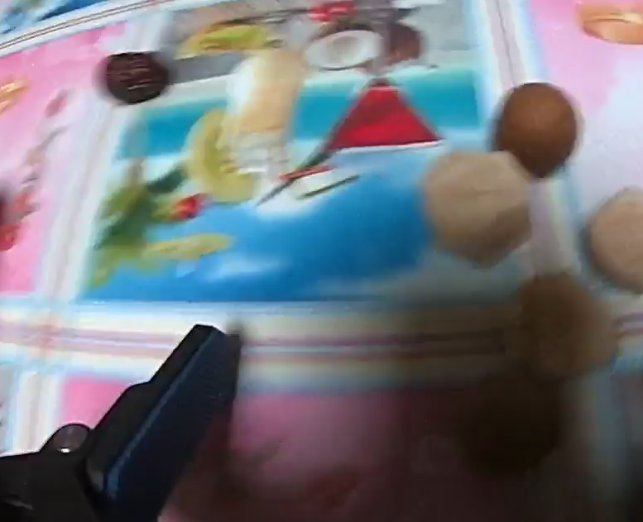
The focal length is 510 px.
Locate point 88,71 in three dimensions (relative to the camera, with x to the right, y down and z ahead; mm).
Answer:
(-103, -73, 189)

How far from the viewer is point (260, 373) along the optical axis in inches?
4.79

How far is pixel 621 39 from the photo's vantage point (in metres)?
0.14

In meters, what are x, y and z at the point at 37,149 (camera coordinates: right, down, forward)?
(-0.115, -0.038, 0.176)

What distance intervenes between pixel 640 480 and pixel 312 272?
0.306 ft

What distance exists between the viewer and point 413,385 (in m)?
0.11

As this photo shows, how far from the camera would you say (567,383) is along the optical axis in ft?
0.34

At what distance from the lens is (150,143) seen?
162mm

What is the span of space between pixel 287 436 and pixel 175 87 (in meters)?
0.12

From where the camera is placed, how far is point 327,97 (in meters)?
0.15

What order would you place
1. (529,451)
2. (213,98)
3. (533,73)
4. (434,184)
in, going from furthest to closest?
(213,98)
(533,73)
(434,184)
(529,451)

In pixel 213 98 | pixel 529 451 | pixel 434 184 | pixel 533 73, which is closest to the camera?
pixel 529 451

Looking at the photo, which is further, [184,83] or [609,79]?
[184,83]

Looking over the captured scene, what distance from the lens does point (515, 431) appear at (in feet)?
0.32

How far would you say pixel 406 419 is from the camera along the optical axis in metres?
0.11

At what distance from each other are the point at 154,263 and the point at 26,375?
57 millimetres

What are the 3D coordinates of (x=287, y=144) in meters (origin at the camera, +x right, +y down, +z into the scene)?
(-0.011, -0.034, 0.149)

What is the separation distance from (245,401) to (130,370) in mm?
35

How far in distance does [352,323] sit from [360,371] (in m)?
0.01

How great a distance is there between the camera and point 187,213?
0.15 meters

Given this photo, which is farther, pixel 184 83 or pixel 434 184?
pixel 184 83

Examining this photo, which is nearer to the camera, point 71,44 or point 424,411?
point 424,411

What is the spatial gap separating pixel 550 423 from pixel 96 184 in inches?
5.94
